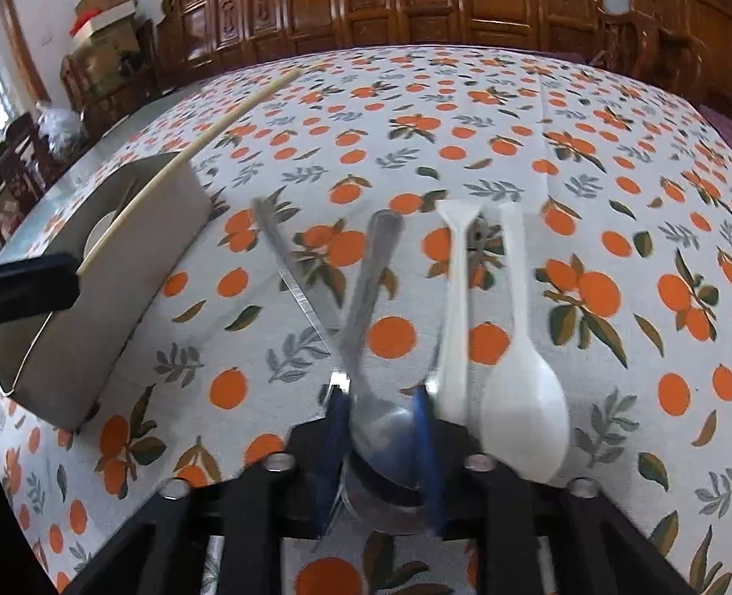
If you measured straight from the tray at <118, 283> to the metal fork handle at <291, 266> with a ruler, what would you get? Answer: Roughly 11.1 cm.
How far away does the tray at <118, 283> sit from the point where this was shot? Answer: Roughly 17.0 cm.
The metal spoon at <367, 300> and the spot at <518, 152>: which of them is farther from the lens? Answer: The spot at <518, 152>.
